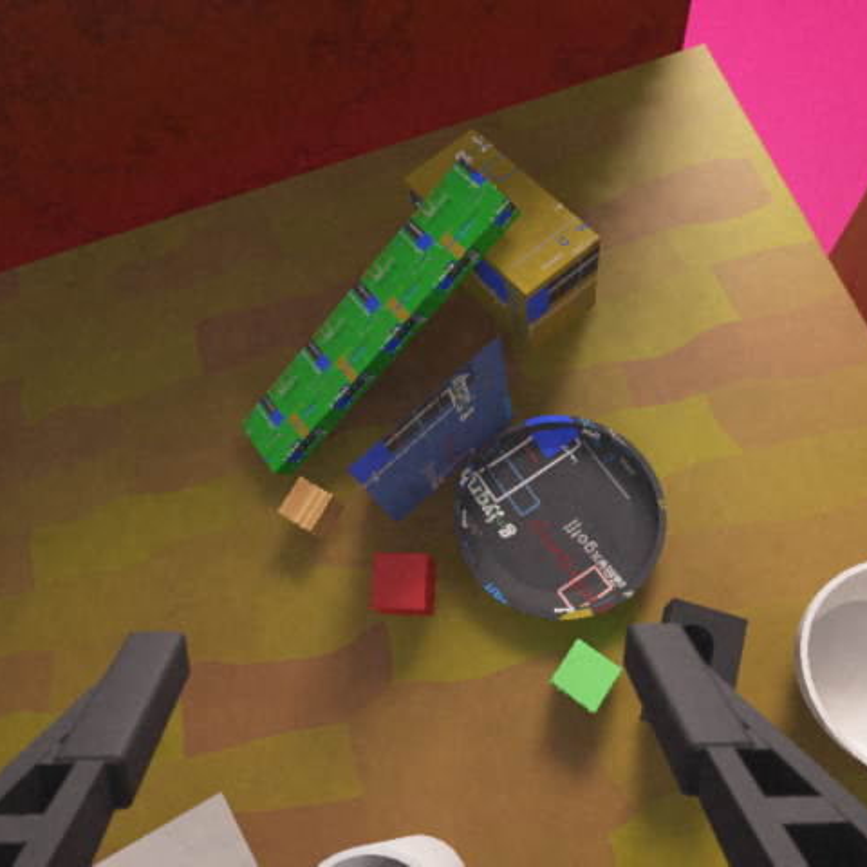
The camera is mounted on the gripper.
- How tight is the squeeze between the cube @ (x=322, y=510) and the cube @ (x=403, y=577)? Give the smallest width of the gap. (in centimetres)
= 4.8
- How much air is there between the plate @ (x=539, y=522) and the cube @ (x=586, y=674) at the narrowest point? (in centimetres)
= 1.2
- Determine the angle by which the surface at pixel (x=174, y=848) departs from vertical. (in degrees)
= 43
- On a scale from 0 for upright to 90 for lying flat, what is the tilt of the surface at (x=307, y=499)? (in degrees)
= 90
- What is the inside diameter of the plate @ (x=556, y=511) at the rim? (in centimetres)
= 12.3
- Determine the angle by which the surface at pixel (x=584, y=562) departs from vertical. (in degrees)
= 90
